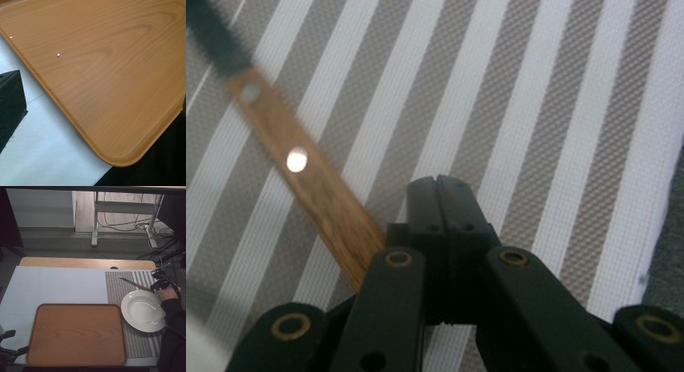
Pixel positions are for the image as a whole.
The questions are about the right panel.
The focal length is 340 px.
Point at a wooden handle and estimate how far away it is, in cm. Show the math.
Location: (309, 179)
Endpoints: (290, 186), (328, 161)
Apparent size = sqrt((328 - 290)^2 + (186 - 161)^2) = 45 px
True size: about 1.4 cm
Distance = focal length * true size / apparent size = 340 * 1.4 / 45 = 10.6 cm
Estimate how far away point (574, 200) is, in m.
0.115
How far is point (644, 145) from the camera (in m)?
0.119
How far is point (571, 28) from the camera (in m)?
0.124
